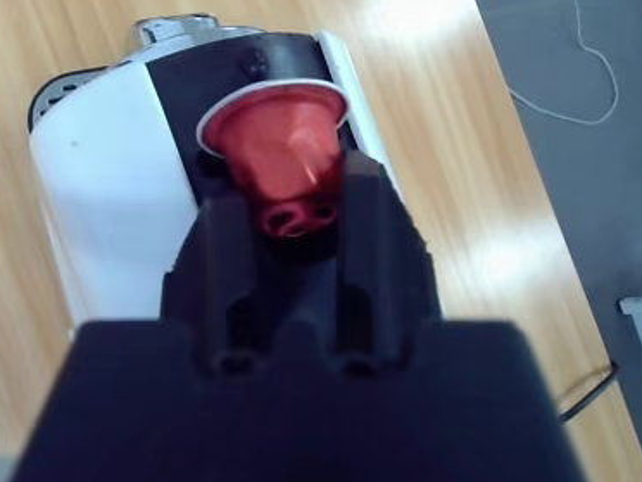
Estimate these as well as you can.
Q1. The small red capsule at (271, 147) to the point at (102, 280), how far, in cm?
A1. 5.8cm

Q2. how much further back is the point at (542, 204) compared to the point at (75, 4)
Answer in cm.
A2. 17.8cm

Q3. Depth of the small red capsule at (271, 147) from the viewer, in cm?
A3. 10.3cm

Q4. Give me the range from the camera to the point at (102, 280). Answer in cm.
A4. 12.6cm

Q5. Is the gap between the camera and the point at (496, 147) smaller than 86cm? Return a boolean.
A5. true

Q6. The point at (641, 363) or the point at (627, 439): which one is nearer the camera?
A6. the point at (627, 439)

